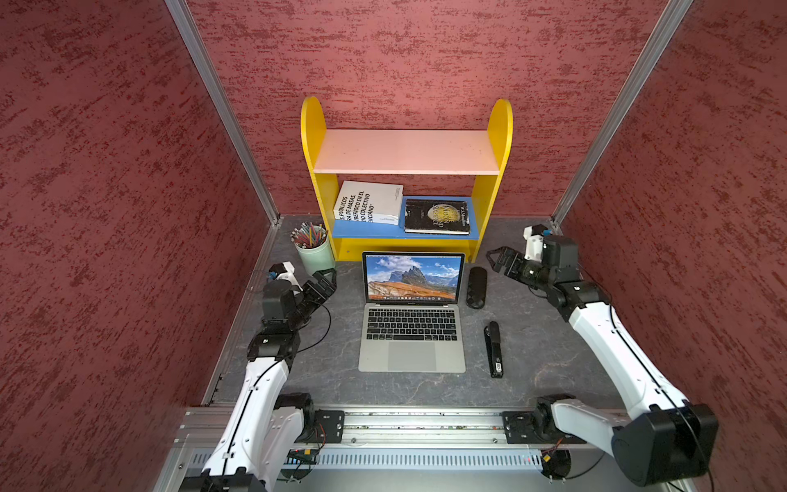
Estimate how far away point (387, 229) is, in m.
0.993
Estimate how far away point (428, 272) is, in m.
0.894
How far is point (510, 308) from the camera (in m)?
0.981
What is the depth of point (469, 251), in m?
1.106
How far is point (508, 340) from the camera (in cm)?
90.6
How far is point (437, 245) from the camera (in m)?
1.114
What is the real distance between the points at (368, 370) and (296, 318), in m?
0.301
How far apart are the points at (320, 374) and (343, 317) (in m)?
0.180
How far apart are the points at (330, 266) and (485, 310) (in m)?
0.550
